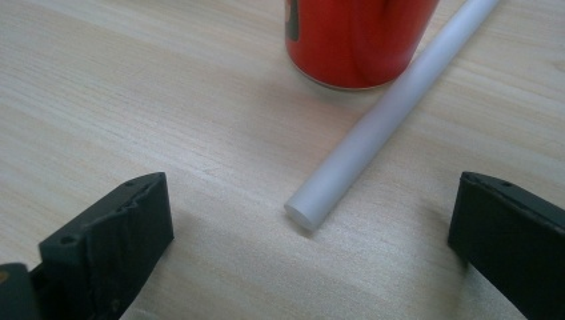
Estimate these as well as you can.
Operator: farther from camera: the spot at pixel (559, 199) than the spot at pixel (505, 227)? (Y/N)
Robot: Y
Operator: farther from camera: the red can @ (356, 35) than the spot at pixel (501, 199)? (Y/N)
Robot: Y
Operator: farther from camera: the spot at pixel (483, 28) than the spot at pixel (44, 199)? (Y/N)
Robot: Y
Operator: farther from camera: the white stick @ (373, 127) than the spot at pixel (492, 47)? (Y/N)
Robot: N
Operator: What depth does the camera see the spot at pixel (452, 111) at? (in centimetres) Roughly is fine.
Robot: 12cm
Operator: How far is the red can @ (356, 35) located from the white stick @ (373, 127)? (in centimetres) Roughly is fine.
Robot: 3cm
Operator: How much is the distance from the spot at pixel (44, 199) to the spot at pixel (505, 227)? (in centimetres) Roughly is fine.
Robot: 14cm
